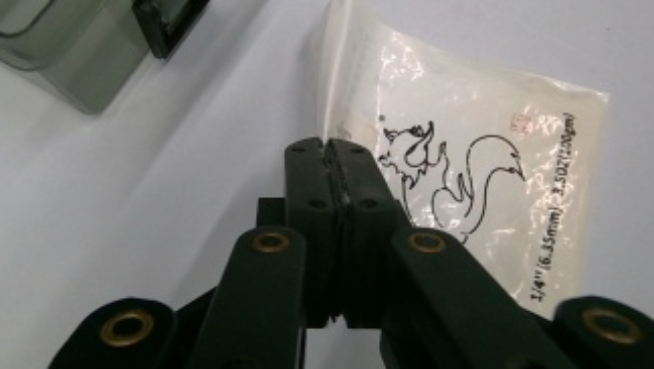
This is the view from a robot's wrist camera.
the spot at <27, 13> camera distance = 12.5 cm.
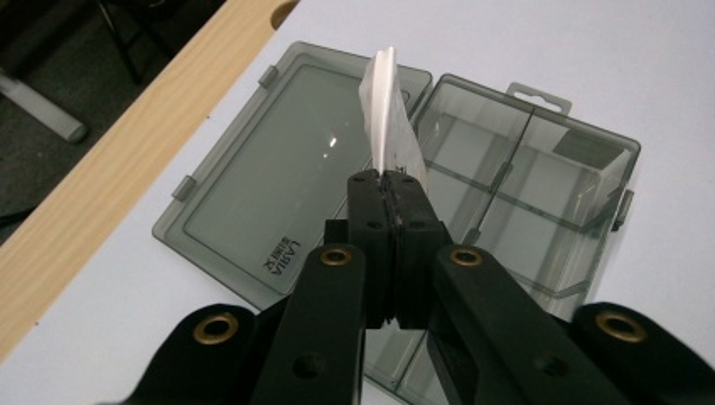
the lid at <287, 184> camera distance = 27.2 cm.
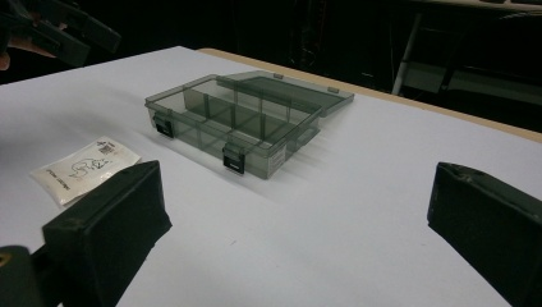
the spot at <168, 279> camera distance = 20.3 cm.
